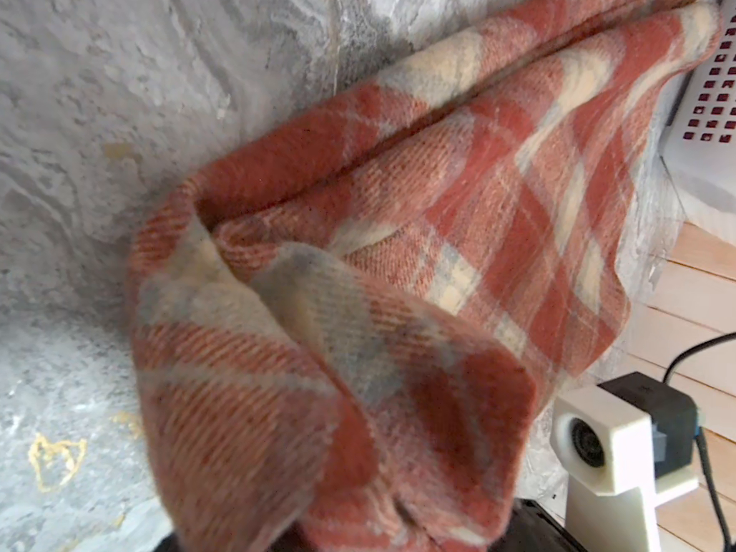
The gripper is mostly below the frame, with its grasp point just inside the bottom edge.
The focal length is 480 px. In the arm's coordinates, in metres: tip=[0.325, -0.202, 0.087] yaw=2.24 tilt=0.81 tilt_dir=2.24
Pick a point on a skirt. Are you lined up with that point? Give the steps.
Skirt: at (423, 251)
Going straight down, the gripper lands at: (171, 379)
Gap right in the image ≈ 0.095 m
Gap up in the image ≈ 0.012 m
Image right, in the arm's axes = (cos(yaw), sin(yaw)) = (cos(2.24), sin(2.24)) = (-0.620, 0.784)
Image up, in the arm's axes = (-sin(yaw), cos(yaw)) = (-0.784, -0.620)
Move = gap right × image right + gap up × image up = 0.095 × (-0.620, 0.784) + 0.012 × (-0.784, -0.620) = (-0.068, 0.067) m
Goal = tip + move = (0.325, -0.202) + (-0.068, 0.067) = (0.257, -0.135) m
Distance to move = √((-0.068)² + 0.067²) = 0.095 m
Lined up (within 0.02 m)? 0.095 ≥ 0.02, so no
